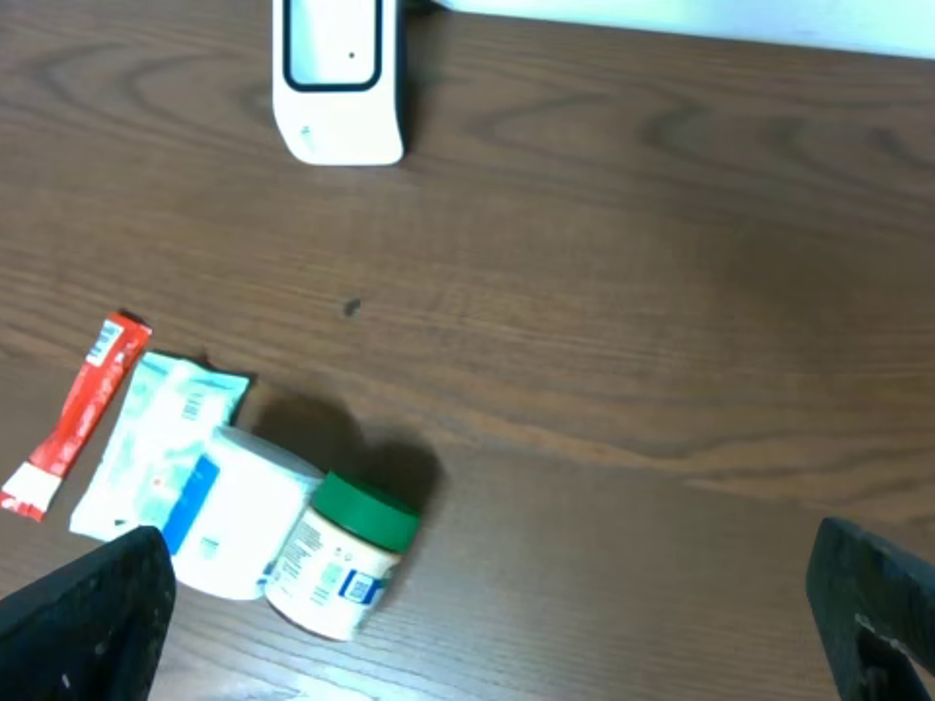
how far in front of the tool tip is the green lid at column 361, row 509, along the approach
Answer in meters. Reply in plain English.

Counting only the direction the gripper points, the green lid at column 361, row 509 is ahead of the jaw tips by 0.230 m.

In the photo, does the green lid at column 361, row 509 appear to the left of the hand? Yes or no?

yes

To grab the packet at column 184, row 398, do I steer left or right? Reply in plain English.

Aligning the TCP with the packet at column 184, row 398 requires a shift to the left.

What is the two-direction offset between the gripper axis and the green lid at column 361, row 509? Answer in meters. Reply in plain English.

In the gripper frame, pointing the fingers straight at the green lid at column 361, row 509 calls for a shift of 0.072 m left and 0.172 m down.

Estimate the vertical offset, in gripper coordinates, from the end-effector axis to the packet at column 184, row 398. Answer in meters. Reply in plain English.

The TCP, moving up or down in the gripper's frame to center on the packet at column 184, row 398, needs to go 0.145 m down.

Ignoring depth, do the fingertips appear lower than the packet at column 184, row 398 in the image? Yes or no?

Yes.

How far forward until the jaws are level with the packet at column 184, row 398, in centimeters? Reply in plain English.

The packet at column 184, row 398 lies ahead of the gripper tips, along the gripper axis, by 31.4 cm.

